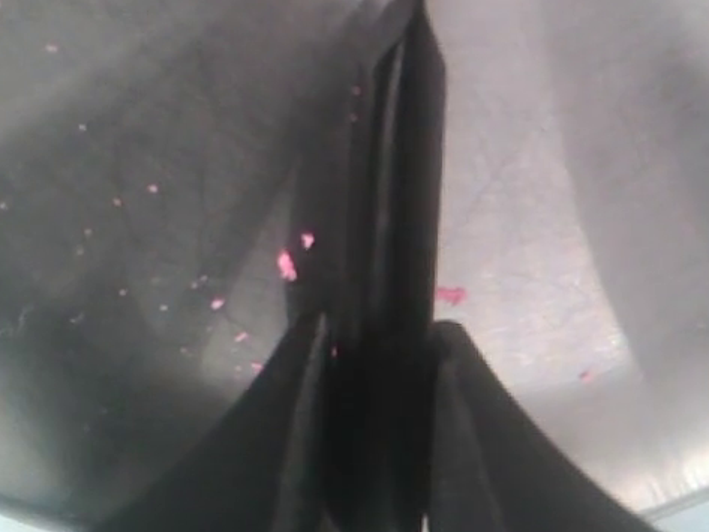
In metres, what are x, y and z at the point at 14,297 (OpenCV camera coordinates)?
(-0.049, 0.004, 0.111)

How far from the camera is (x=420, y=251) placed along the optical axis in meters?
0.112

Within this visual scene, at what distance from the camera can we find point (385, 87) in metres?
0.106

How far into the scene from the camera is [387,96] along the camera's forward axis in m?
0.106

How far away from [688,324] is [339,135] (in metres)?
0.073

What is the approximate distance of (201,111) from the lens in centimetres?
10.4

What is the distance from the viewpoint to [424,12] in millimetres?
103

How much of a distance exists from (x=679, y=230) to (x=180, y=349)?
8.5cm

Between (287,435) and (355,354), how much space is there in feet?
0.101

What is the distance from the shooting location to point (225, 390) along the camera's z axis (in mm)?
123

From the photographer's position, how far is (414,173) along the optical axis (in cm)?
10.9

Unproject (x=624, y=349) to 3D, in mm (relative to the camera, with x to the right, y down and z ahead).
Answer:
(48, 15, 132)

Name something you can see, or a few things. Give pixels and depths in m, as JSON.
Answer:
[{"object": "black knife", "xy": [399, 173], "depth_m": 0.108}]

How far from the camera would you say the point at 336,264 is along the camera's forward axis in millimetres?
118
